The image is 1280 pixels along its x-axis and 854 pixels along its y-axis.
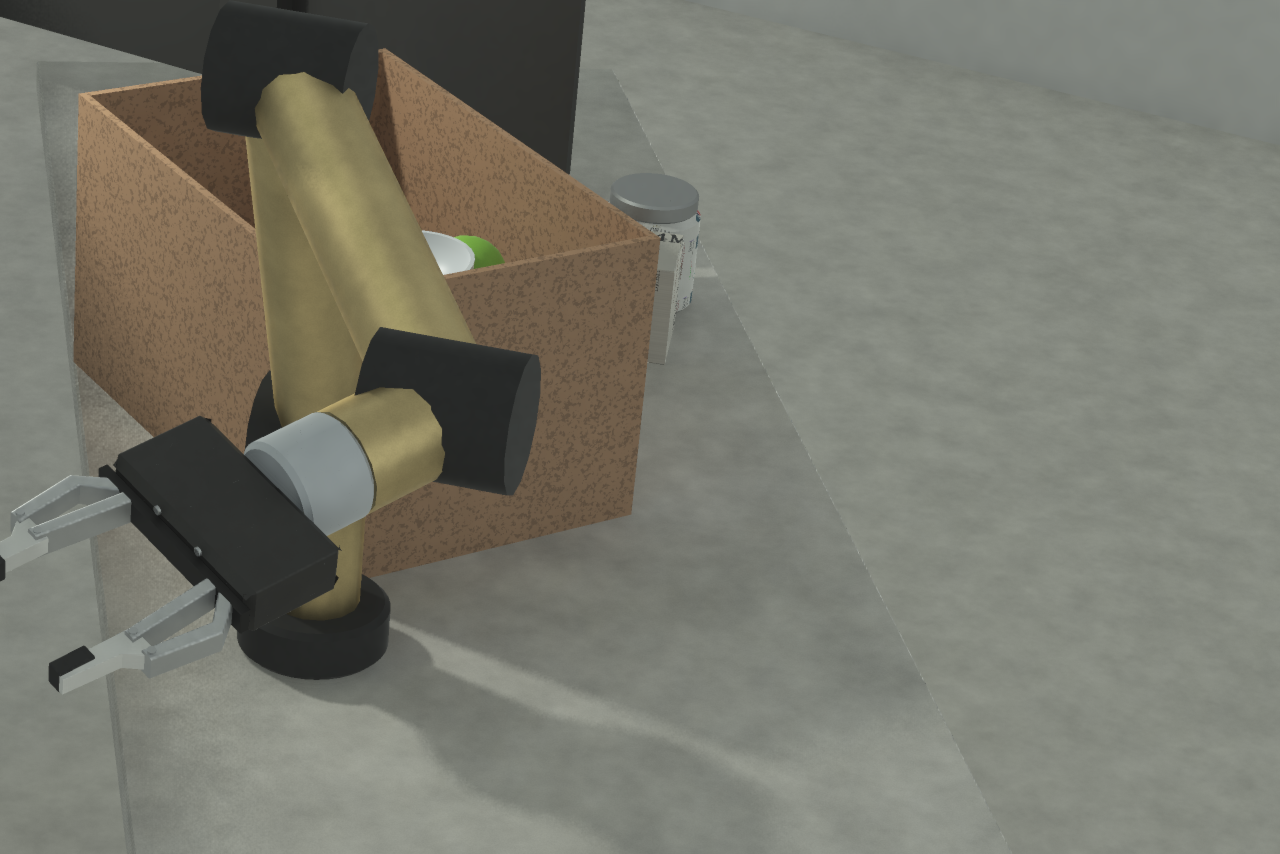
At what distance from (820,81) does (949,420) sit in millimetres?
1231

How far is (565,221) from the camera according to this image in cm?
245.8

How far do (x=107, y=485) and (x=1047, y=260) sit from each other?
355.4cm

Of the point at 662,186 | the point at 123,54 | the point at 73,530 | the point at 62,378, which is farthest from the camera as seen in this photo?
the point at 123,54

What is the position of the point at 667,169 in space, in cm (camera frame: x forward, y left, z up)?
(532.0, -4.3, 40.2)

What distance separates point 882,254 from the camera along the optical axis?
5.107 meters

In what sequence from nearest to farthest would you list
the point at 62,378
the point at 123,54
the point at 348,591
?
the point at 348,591 → the point at 62,378 → the point at 123,54

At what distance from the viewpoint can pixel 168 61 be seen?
291.9 cm

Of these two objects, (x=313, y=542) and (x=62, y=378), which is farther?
(x=62, y=378)

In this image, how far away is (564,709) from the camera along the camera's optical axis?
2226mm

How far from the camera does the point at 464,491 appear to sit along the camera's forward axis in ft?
7.772

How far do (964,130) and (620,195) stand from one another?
9.564 ft

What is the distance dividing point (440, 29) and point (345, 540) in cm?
69.9

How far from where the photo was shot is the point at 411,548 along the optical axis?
236.4 centimetres

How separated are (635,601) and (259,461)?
66.7cm

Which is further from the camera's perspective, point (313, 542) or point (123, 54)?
point (123, 54)

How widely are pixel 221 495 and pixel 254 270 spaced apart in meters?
0.628

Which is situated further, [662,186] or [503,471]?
[662,186]

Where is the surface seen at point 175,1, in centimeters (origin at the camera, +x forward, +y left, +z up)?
(289.2, 39.4, 36.1)

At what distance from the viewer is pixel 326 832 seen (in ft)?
6.811

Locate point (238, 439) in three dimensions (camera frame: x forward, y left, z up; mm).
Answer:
(2389, 281, -9)

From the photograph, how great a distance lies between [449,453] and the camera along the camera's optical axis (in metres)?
1.762

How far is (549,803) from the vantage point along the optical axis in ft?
6.978
